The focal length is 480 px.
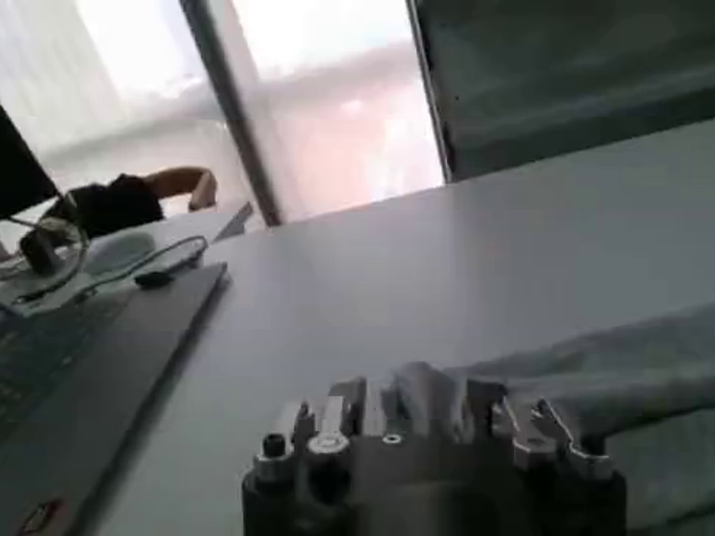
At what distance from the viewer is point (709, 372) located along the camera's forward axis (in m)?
0.211

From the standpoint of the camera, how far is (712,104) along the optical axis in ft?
4.269

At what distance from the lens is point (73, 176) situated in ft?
6.383

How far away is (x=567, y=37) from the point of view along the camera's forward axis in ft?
4.254

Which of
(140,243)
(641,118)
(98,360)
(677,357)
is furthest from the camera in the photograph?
(641,118)

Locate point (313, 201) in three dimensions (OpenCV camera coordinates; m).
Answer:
(-0.162, -0.250, 1.839)

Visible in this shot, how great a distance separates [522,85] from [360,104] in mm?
545

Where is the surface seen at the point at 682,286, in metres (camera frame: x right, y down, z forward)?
(0.206, 0.012, 0.290)

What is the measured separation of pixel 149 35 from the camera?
1681mm

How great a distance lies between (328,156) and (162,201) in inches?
25.23

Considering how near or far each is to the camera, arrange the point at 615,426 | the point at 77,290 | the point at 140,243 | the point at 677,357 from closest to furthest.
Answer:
the point at 615,426 < the point at 677,357 < the point at 77,290 < the point at 140,243

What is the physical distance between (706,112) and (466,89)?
69.5 centimetres

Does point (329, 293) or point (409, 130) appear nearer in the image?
point (329, 293)

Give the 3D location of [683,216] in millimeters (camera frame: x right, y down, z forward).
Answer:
(261, -41, 366)

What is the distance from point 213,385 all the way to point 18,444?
0.131 metres

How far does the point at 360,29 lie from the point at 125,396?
146.7 cm

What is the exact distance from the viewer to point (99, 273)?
2.301ft

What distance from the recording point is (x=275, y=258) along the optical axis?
0.555 meters

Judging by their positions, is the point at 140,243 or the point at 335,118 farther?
the point at 335,118

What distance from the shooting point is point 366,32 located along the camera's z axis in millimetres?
1539

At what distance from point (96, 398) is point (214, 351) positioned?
0.089 metres

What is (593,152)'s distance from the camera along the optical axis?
0.557 meters

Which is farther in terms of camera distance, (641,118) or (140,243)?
(641,118)
